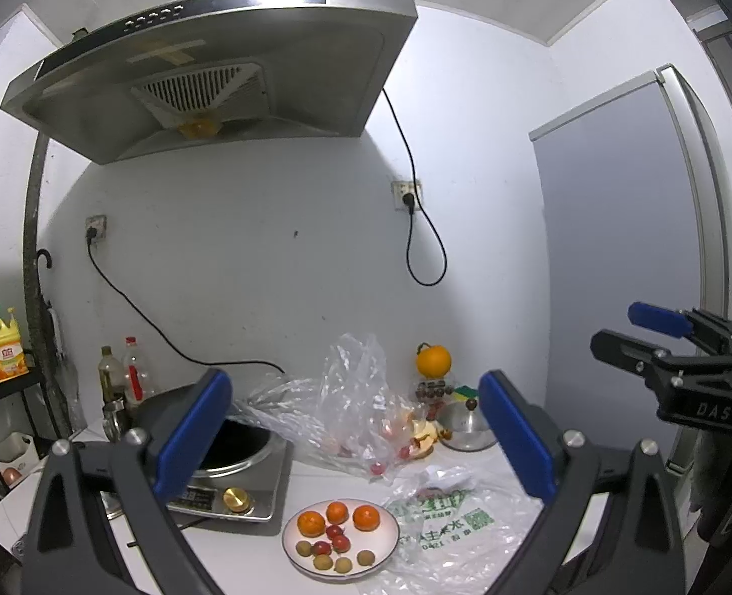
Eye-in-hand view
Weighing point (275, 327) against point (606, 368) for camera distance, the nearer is point (606, 368).
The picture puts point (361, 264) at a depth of 86.7 centimeters.
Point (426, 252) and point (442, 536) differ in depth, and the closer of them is point (442, 536).
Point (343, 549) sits 33.9 centimeters from the camera.
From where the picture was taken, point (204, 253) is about 77.5 centimeters away.
